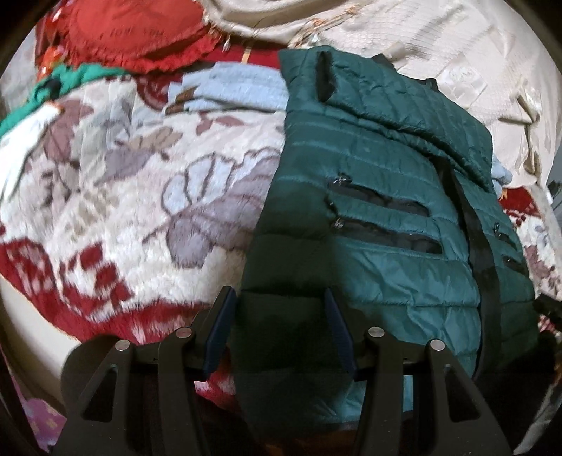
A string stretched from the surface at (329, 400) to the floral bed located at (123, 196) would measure 0.24 metres.
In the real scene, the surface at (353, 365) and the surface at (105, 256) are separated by 0.20 metres, point to point.
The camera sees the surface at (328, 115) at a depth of 0.24 metres.
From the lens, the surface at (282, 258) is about 0.13 metres away.
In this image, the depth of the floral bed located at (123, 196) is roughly 0.18 metres.
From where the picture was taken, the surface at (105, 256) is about 0.14 metres away.
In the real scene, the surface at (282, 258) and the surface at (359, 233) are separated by 0.06 metres, point to point.
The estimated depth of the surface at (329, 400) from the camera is 0.10 metres.
